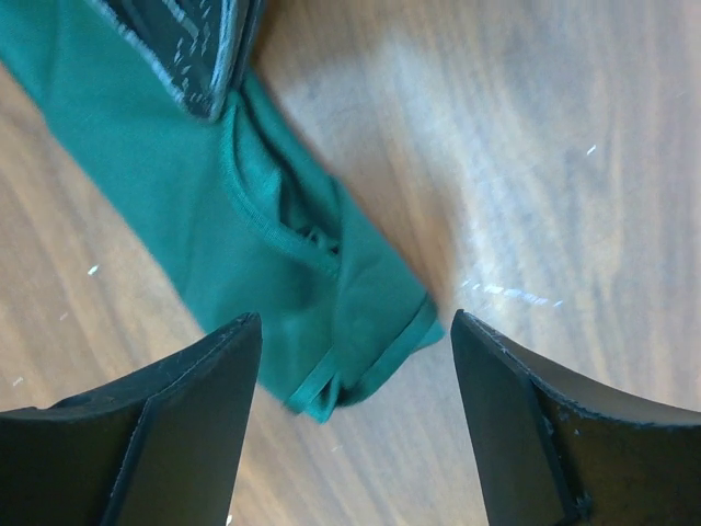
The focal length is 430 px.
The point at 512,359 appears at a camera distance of 98mm.
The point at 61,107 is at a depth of 170mm.
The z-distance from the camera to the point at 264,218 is 167mm.
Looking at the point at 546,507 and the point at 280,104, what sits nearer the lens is the point at 546,507.
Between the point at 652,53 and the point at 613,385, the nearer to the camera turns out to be the point at 652,53.
